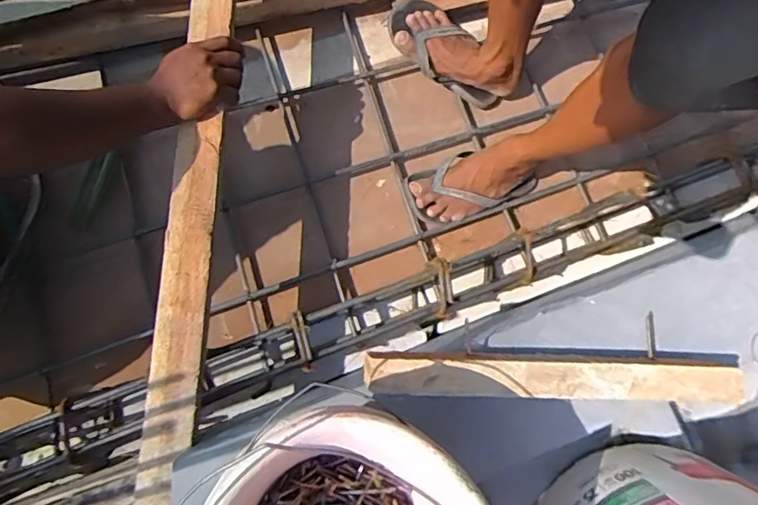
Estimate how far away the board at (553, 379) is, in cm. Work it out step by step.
Edges: (363, 369), (744, 383)
Physical size ≈ 36.3 cm
Size in pixels = √((744 − 363)² + (383 − 369)²) = 381 px
Focal length ≈ 530 px
Depth = focal length × physical size ÷ size in pixels = 530 × 36.3 ÷ 381 = 50.5 cm
